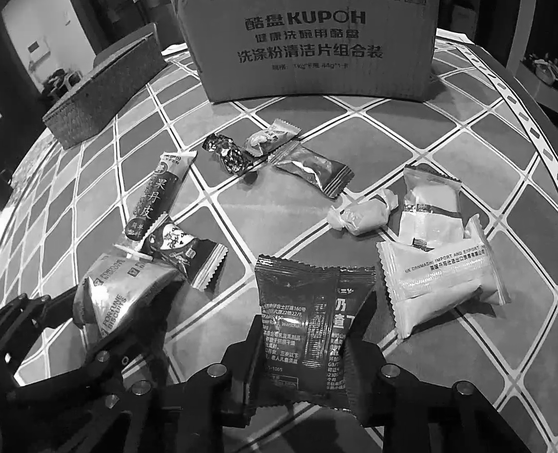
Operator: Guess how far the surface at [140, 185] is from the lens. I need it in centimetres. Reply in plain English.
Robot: The depth of the surface at [140, 185] is 21.8 centimetres.
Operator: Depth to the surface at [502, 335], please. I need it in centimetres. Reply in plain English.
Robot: Seen from the camera, the surface at [502, 335] lies at a depth of 9.3 centimetres.
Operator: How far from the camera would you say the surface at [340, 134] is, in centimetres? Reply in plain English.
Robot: From where the picture was taken, the surface at [340, 134] is about 19.7 centimetres away.
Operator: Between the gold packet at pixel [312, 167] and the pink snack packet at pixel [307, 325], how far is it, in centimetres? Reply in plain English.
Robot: The segment joining the pink snack packet at pixel [307, 325] and the gold packet at pixel [312, 167] has a length of 10.9 centimetres.
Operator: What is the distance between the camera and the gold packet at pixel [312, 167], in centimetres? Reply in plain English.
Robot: As far as I can tell, the gold packet at pixel [312, 167] is 16.9 centimetres from the camera.
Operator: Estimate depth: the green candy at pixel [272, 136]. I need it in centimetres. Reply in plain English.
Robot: From the viewpoint of this photo, the green candy at pixel [272, 136] is 18.9 centimetres away.
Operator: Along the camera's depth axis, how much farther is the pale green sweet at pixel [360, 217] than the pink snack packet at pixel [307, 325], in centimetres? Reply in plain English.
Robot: Seen from the camera, the pale green sweet at pixel [360, 217] lies further off than the pink snack packet at pixel [307, 325] by about 4.8 centimetres.
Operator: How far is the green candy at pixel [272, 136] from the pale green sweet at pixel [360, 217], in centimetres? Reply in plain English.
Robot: A string stretched from the green candy at pixel [272, 136] to the pale green sweet at pixel [360, 217] would measure 9.4 centimetres.
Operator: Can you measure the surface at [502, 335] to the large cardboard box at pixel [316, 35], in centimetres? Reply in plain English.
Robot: distance from the surface at [502, 335] to the large cardboard box at pixel [316, 35] is roughly 25.8 centimetres
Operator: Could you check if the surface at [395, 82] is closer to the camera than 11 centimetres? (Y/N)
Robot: N
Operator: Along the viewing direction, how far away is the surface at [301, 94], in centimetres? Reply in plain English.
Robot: The image puts the surface at [301, 94] at a depth of 24.3 centimetres.
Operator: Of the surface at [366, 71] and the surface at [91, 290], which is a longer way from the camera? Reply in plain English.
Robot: Between the surface at [366, 71] and the surface at [91, 290], the greater distance from the camera belongs to the surface at [366, 71].
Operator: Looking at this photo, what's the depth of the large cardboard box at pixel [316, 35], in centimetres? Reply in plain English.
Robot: From the viewpoint of this photo, the large cardboard box at pixel [316, 35] is 17.7 centimetres away.
